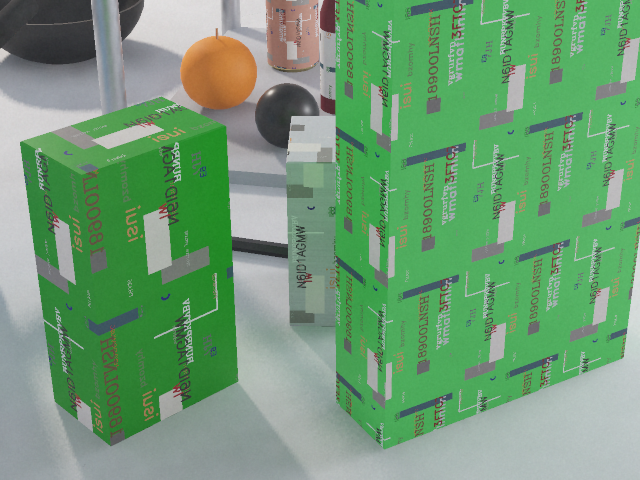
Along the viewing direction, how far away is the ball at pixel (281, 111)? Tell me briefly.
It's roughly 41.3 inches from the lens.
Along the viewing direction, how far away is the bowl at pixel (65, 36)? Tell me briefly.
It's roughly 49.2 inches from the lens.
Along the viewing direction, how far away is the box at pixel (134, 263)? Tell me briefly.
It's roughly 27.5 inches from the lens.
Along the viewing direction, how far away is pixel (75, 16)? Tell me briefly.
It's roughly 55.0 inches from the lens.
